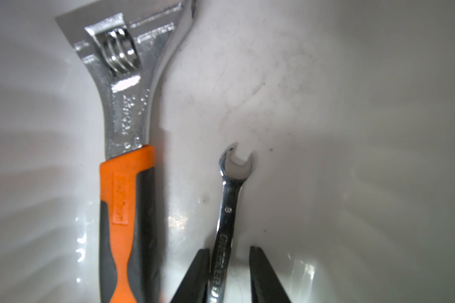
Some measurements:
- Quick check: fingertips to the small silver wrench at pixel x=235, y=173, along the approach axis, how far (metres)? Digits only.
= 0.01
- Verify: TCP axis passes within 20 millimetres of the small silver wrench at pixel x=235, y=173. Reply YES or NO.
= NO.
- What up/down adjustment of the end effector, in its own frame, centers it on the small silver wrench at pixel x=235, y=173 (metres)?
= 0.04 up
